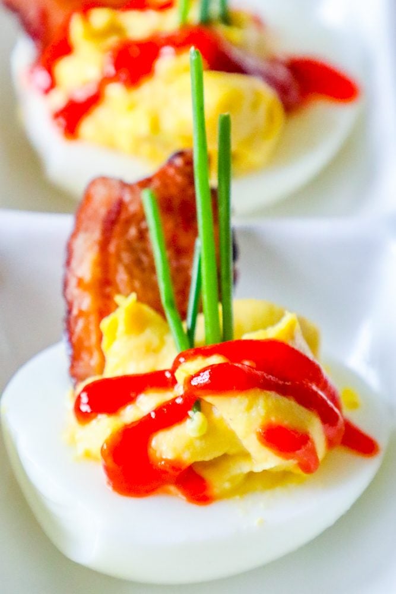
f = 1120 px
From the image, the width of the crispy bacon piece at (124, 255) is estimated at two centimetres.
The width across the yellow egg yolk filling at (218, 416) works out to three centimetres.
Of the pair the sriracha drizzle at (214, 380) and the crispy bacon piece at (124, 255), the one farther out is the crispy bacon piece.
